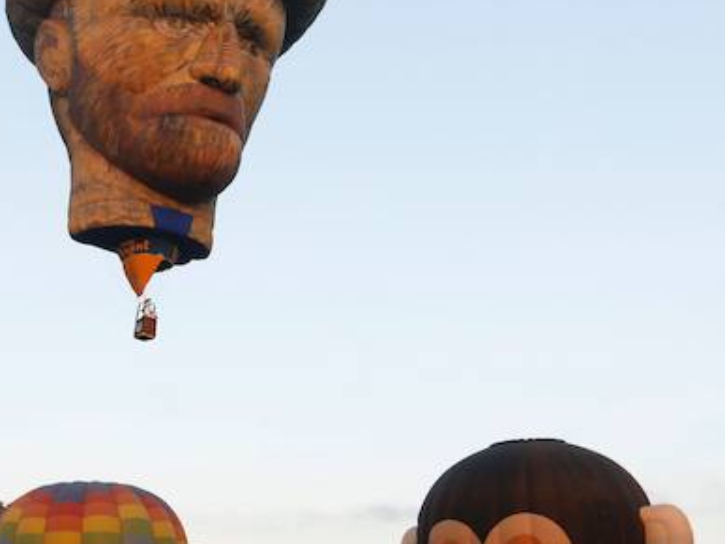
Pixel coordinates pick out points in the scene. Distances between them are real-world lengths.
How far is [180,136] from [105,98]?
1.47 meters

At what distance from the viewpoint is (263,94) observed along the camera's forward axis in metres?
22.1

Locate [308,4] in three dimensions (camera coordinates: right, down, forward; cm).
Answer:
(-99, -477, 2265)

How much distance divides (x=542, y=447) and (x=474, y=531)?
8.80 ft

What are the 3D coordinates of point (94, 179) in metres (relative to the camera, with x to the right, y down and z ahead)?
(-4.47, -1.56, 20.80)

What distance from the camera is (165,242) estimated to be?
2102 centimetres

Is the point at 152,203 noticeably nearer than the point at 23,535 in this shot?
Yes

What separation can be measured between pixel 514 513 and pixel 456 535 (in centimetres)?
154

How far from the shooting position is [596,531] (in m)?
28.4

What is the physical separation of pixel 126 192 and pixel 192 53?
250cm

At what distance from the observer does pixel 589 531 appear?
28.3 meters

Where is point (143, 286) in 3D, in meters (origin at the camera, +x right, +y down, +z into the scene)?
(-3.73, 0.23, 21.24)

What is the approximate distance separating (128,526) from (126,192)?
13504 mm

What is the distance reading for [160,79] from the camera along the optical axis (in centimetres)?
2005

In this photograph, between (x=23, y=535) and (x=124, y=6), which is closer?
(x=124, y=6)

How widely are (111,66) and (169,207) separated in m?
2.48

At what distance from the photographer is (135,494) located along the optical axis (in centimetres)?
3305

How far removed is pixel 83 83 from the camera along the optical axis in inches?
820

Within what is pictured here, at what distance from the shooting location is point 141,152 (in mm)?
20036

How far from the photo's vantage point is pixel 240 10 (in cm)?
2110
